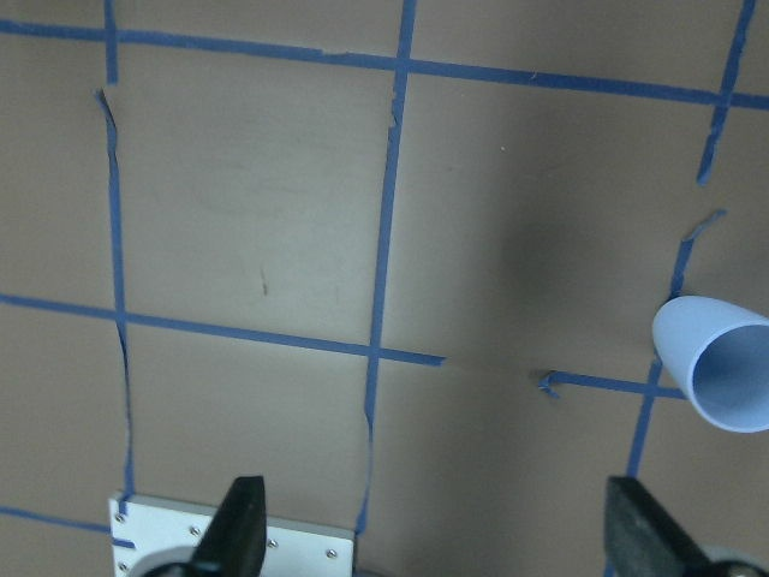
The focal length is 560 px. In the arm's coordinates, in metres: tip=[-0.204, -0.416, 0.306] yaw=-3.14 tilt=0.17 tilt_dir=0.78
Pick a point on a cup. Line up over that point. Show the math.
Cup: pixel (698, 349)
Where the gripper would land: (449, 271)
Gap right in the picture: about 0.162 m
Gap up in the picture: about -0.030 m
Picture right, in the arm's axes = (cos(yaw), sin(yaw)) = (cos(-3.14), sin(-3.14)) = (-1.000, -0.002)
Picture up, in the arm's axes = (-sin(yaw), cos(yaw)) = (0.002, -1.000)
Move = gap right * picture right + gap up * picture up = 0.162 * (-1.000, -0.002) + (-0.030) * (0.002, -1.000) = (-0.162, 0.030) m
New position = tip + move = (-0.204, -0.416) + (-0.162, 0.030) = (-0.366, -0.386) m
Distance to move = sqrt((-0.162)^2 + 0.030^2) = 0.165 m
Lined up to begin with (within 0.02 m)? 0.165 >= 0.02, so no
